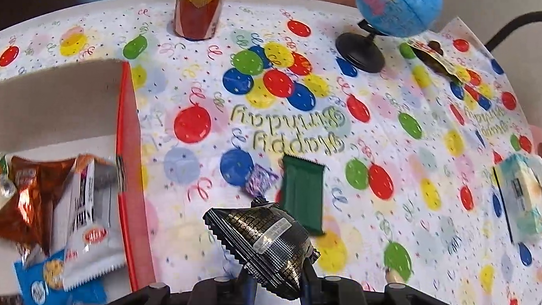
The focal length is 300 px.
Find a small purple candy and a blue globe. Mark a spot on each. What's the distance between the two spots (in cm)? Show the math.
Small purple candy: pixel (259, 180), depth ≈ 31.8 cm
Blue globe: pixel (398, 0), depth ≈ 31.0 cm
Difference in the image plane ≈ 30.7 cm
Depth difference = 31.8 − 31.0 = 0.8 cm
Straight-line distance = √(difference in the image plane² + depth difference²) = √(30.7² + 0.8²) = 30.7 cm
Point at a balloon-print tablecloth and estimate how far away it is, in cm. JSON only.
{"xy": [398, 169], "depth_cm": 38.5}
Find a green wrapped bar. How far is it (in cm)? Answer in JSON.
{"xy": [302, 191], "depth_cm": 31.7}
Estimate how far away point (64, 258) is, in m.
0.192
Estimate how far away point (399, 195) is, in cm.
36.9
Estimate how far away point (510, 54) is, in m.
0.574
